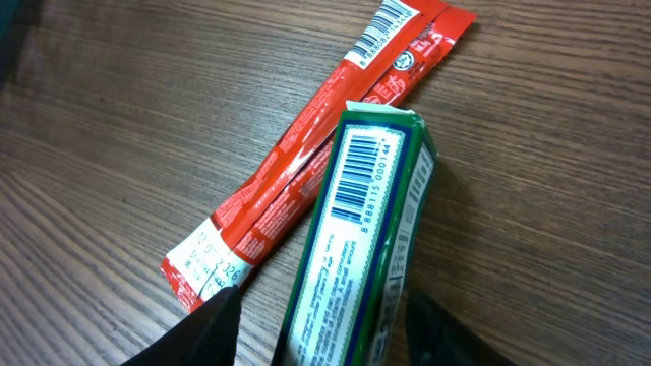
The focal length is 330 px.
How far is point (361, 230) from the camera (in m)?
0.09
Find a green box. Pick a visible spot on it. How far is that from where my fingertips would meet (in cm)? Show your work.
Where the fingertips would meet: pixel (321, 303), depth: about 9.5 cm
Green box: pixel (336, 331), depth: about 8.3 cm
Ahead = object depth - fingertip depth = 8.3 - 9.5 = -1.2 cm
Right of the fingertips: about 0.4 cm
Down from the fingertips: about 0.3 cm
Total distance = sqrt(ahead^2 + right^2 + down^2) = sqrt((-1.2)^2 + 0.4^2 + 0.3^2) = 1.3 cm
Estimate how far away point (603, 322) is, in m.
0.09
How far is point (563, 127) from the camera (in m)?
0.11
